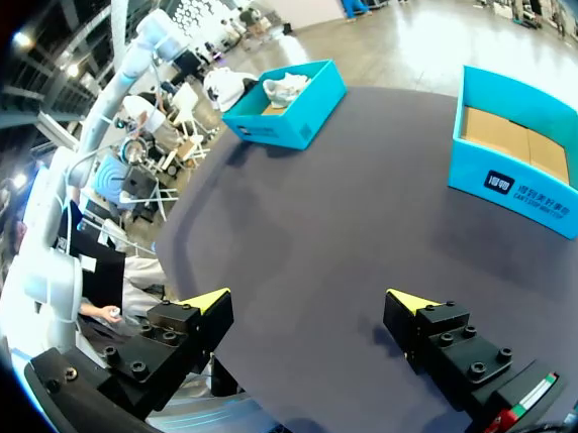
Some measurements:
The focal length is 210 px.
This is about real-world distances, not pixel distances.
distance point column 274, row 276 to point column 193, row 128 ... 241.7 cm.
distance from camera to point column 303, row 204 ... 53.1 cm.
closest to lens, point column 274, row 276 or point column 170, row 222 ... Point column 274, row 276.
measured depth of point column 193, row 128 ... 224.8 cm.
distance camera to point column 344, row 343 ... 34.2 cm.
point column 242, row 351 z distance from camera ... 44.3 cm.
